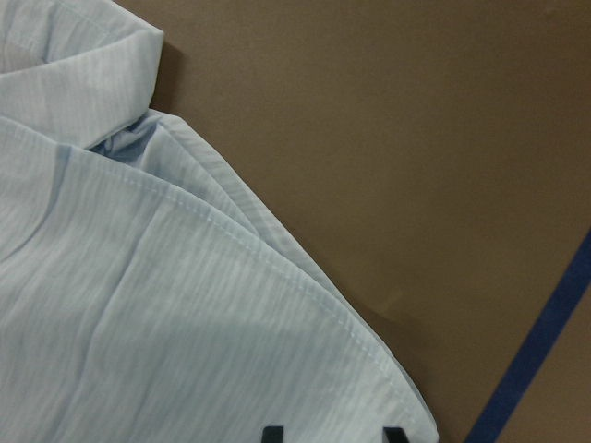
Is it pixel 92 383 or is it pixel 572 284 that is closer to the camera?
pixel 572 284

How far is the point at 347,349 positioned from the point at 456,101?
113mm

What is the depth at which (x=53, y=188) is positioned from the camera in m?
0.20

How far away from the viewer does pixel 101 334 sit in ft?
0.63

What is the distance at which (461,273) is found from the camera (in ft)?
0.58

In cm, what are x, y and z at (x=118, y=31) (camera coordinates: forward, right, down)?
(20.3, -8.5, -9.0)

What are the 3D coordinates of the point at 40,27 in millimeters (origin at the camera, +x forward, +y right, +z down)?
(219, -132, -99)

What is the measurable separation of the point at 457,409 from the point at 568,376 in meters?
0.04

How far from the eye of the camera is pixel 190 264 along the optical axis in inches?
7.52

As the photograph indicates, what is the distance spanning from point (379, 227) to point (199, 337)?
0.302ft

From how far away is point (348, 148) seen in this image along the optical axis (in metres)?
0.19

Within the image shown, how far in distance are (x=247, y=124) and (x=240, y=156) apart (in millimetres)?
15

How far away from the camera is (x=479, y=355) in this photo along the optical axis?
17.6 cm

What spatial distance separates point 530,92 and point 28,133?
0.23 metres

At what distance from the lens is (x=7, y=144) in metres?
0.22

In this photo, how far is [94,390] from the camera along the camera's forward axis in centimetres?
19.4

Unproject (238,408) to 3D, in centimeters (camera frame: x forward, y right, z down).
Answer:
(18.5, -2.5, 8.2)

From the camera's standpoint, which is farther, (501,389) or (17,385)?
(17,385)

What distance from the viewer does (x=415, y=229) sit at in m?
0.18

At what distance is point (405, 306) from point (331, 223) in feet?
0.16
